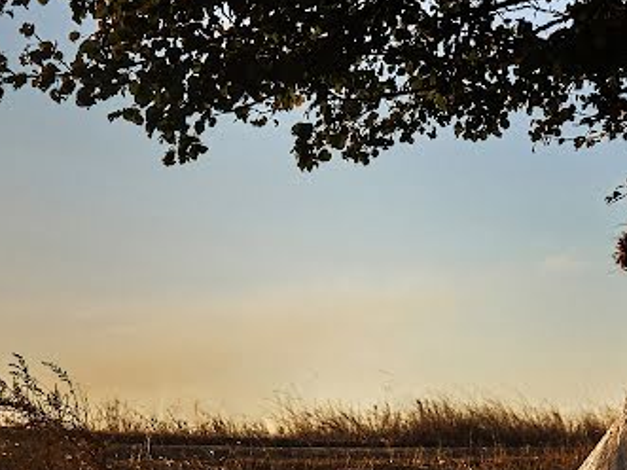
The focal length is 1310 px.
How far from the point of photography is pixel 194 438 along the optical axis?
21982 mm

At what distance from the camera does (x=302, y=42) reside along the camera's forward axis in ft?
32.6

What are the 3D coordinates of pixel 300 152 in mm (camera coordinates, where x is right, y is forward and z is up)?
(-115, 11756, 736)

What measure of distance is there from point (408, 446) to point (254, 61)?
41.5 feet

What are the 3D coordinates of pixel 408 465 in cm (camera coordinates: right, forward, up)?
(129, 1787, -310)

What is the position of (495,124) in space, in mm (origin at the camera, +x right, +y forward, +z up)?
(1633, 11683, 996)

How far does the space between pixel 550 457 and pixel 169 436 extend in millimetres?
6615

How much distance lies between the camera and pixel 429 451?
64.7 feet

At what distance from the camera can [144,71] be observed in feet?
32.8

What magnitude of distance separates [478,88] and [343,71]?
3.80 feet

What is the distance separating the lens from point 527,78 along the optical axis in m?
9.23

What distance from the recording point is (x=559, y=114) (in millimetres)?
11777

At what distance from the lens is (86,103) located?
33.7ft

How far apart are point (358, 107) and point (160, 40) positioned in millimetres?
2251

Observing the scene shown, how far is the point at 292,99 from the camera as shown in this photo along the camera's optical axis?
11962 mm

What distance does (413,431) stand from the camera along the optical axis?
73.2ft
